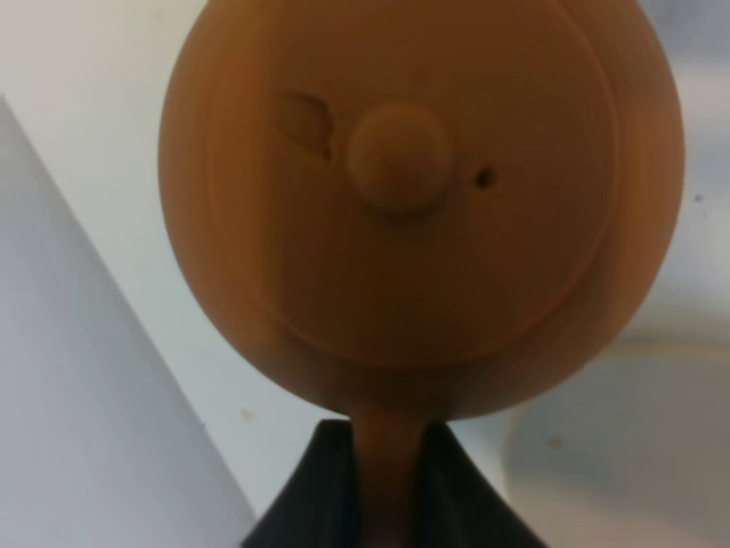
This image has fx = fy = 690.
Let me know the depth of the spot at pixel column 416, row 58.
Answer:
91 mm
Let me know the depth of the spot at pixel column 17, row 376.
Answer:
338 mm
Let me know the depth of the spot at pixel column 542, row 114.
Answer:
92 mm
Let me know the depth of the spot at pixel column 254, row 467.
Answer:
314 mm
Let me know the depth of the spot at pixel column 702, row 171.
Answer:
162 mm
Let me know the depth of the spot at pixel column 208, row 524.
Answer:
355 mm
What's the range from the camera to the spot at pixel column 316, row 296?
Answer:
96 mm
